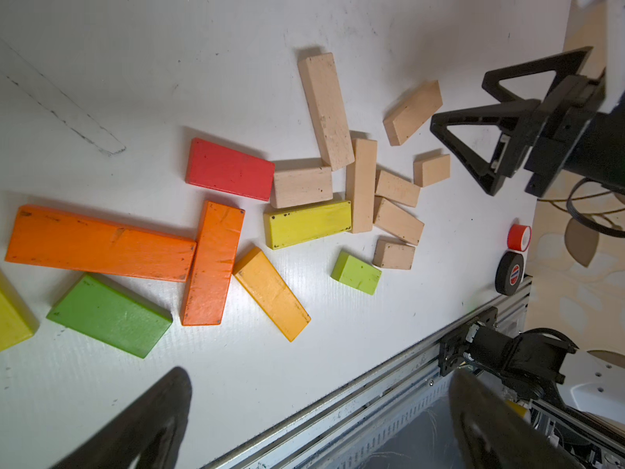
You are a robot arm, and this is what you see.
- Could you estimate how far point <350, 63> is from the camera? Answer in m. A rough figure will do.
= 0.25
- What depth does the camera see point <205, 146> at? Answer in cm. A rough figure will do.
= 18
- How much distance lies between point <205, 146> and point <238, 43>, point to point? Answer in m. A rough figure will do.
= 0.08
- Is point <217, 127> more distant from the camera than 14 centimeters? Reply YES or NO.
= YES.
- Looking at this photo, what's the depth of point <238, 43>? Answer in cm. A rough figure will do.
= 19
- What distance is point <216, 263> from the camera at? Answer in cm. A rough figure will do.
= 20
